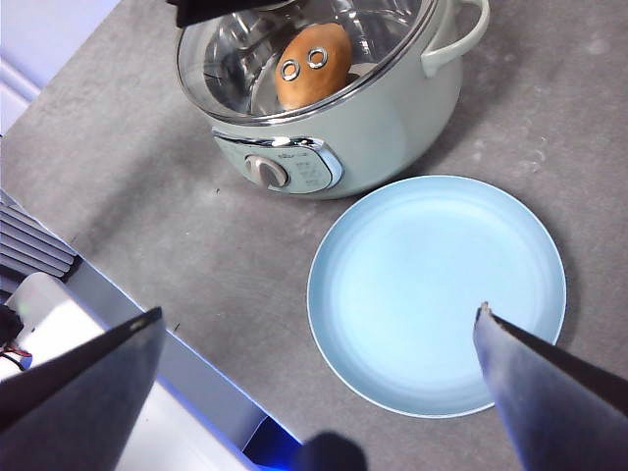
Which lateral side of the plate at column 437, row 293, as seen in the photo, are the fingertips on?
left

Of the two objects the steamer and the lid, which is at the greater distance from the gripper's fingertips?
the lid

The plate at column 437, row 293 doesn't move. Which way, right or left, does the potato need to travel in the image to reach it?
right

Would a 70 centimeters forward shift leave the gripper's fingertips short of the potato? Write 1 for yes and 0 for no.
0

